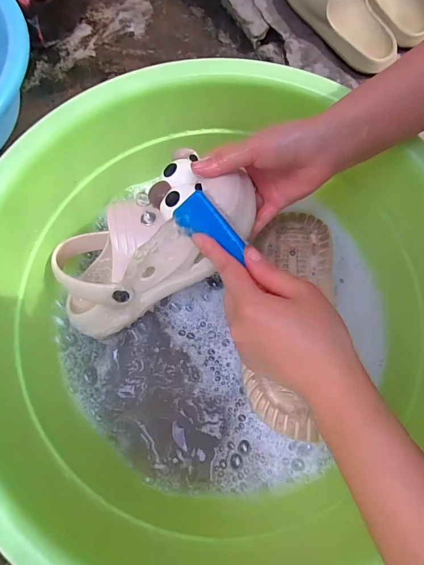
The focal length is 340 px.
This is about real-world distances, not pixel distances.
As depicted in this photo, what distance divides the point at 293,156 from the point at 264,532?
0.32 meters

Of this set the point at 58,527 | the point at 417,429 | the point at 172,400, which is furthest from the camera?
the point at 172,400

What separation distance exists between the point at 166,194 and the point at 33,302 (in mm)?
178

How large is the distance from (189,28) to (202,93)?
364 millimetres

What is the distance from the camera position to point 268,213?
34.3 centimetres

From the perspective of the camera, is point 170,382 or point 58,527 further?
point 170,382

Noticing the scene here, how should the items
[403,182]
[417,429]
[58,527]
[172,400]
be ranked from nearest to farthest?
[58,527], [417,429], [403,182], [172,400]

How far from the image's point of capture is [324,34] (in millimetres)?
537

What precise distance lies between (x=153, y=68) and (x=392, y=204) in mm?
274

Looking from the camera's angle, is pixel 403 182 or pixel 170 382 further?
pixel 170 382

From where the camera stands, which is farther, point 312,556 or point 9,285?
point 9,285

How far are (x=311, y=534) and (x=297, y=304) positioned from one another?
19.8 cm

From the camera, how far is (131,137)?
35.7 centimetres

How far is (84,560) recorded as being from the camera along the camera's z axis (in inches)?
9.55

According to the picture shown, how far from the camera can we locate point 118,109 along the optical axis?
1.067ft

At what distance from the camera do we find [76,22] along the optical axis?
596 millimetres

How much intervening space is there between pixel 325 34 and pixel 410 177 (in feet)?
1.21

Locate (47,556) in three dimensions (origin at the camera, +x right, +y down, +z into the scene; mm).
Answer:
(-111, 184, 240)

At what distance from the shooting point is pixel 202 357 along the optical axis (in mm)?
384

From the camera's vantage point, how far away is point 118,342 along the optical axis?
385 millimetres

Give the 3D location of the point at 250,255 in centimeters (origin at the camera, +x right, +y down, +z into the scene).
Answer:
(3.0, -2.1, 26.3)

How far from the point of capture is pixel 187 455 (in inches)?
14.19

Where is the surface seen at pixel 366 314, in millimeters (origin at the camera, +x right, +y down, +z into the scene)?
(176, 37, 390)
